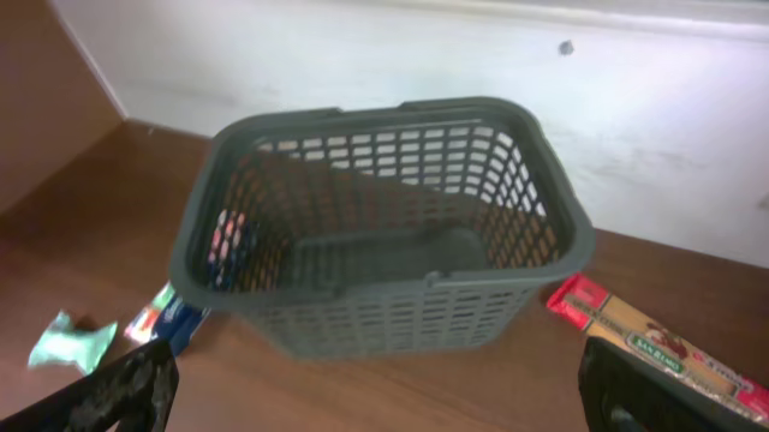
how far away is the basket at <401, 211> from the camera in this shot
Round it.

70 cm

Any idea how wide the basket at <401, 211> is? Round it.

43 cm

